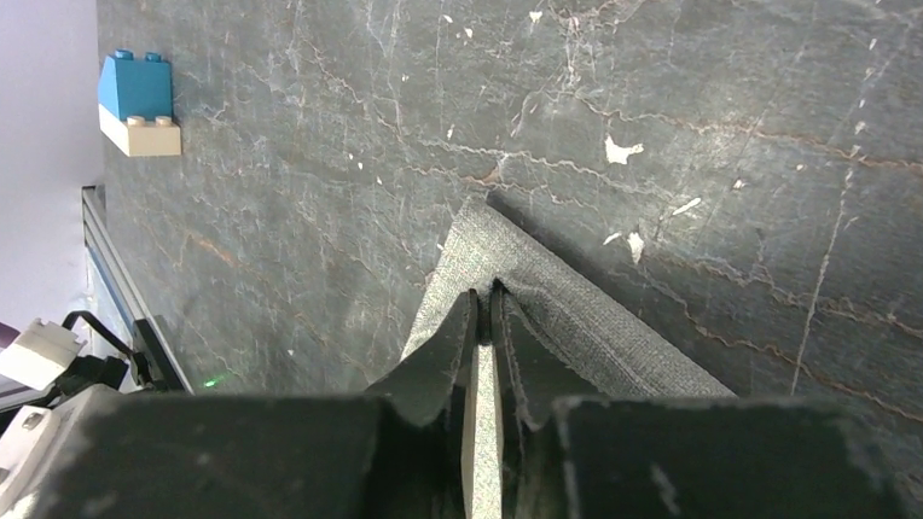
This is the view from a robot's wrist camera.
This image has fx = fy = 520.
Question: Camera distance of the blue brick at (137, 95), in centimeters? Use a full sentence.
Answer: In this image, the depth of the blue brick at (137, 95) is roughly 33.8 cm.

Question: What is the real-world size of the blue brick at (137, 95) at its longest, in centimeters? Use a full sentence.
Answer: Physically, the blue brick at (137, 95) is about 5.0 cm in length.

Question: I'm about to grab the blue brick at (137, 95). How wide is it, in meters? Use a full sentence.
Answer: The span of the blue brick at (137, 95) from edge to edge is 0.035 m.

